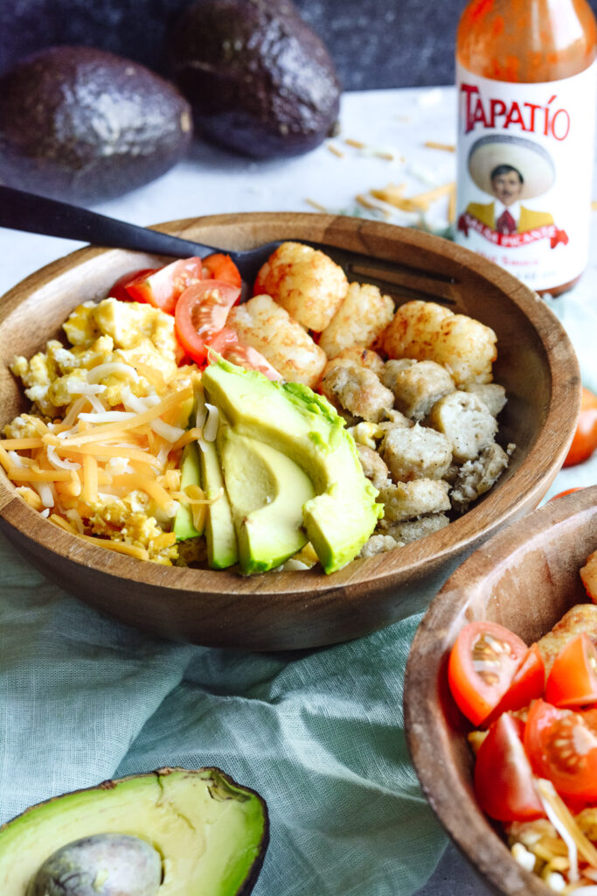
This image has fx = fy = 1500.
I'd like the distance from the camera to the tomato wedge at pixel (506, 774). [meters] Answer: The tomato wedge at pixel (506, 774) sits about 0.342 meters away.
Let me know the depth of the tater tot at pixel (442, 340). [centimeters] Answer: 47.2 centimeters from the camera.
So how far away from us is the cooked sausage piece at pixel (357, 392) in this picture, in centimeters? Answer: It's 45.2 centimeters away.
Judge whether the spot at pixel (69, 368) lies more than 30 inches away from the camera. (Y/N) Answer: N
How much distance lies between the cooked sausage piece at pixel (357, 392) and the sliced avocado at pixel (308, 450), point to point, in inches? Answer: Somewhere around 2.1 inches.
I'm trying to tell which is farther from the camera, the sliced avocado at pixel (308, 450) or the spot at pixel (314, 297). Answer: That would be the spot at pixel (314, 297).
